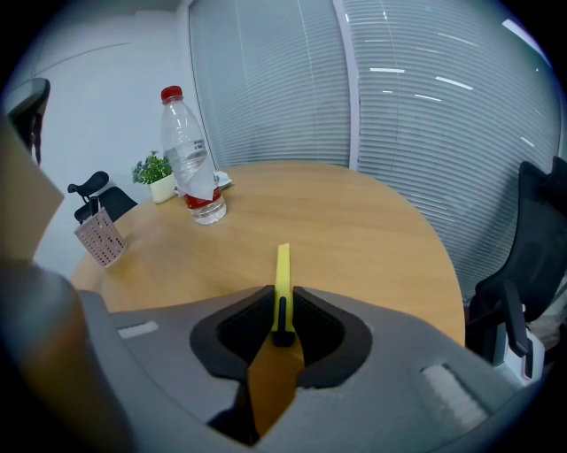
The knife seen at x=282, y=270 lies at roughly 4.9 inches from the camera.
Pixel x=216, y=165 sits 40.2 inches from the camera.
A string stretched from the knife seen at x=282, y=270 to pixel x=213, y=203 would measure 6.3 inches.
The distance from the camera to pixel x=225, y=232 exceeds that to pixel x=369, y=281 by 3.3 inches.
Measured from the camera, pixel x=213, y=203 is 8.0 inches away.
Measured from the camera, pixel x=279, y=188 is 11.9 inches away.
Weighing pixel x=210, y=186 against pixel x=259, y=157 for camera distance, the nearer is pixel x=210, y=186.
